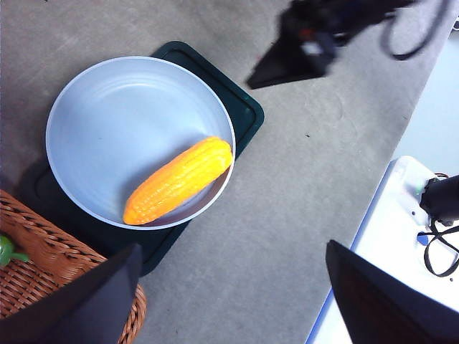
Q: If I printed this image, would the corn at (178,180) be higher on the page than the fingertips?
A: Yes.
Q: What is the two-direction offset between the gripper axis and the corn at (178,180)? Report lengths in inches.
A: 2.4in to the left; 2.3in down.
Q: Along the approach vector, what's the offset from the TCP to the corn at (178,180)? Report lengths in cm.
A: 21.7cm.
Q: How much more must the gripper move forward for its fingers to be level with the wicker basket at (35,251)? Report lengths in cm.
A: 15.0cm.
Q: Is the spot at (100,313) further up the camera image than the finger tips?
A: No.
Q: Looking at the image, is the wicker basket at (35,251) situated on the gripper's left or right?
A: Left.
